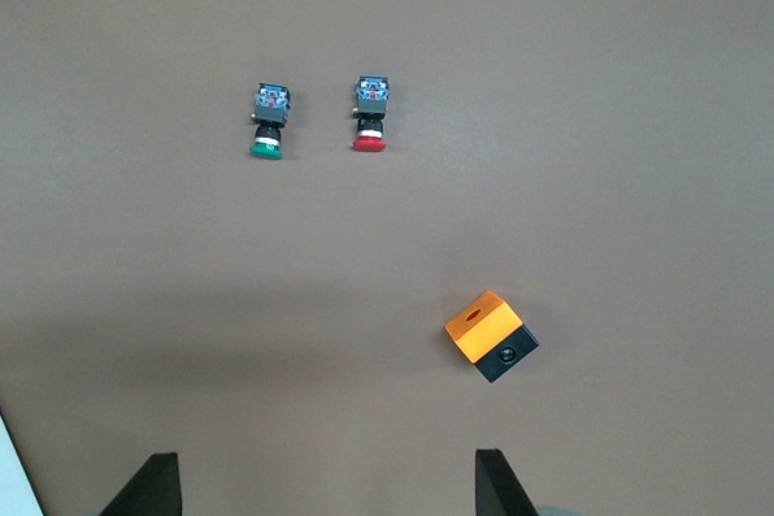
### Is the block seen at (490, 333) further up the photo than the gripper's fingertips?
Yes.

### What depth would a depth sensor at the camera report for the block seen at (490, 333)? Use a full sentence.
The distance from the camera to the block seen at (490, 333) is 21.8 in.

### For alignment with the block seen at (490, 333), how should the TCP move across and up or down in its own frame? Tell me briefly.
The gripper should go 6.2 in right and 1.9 in down.

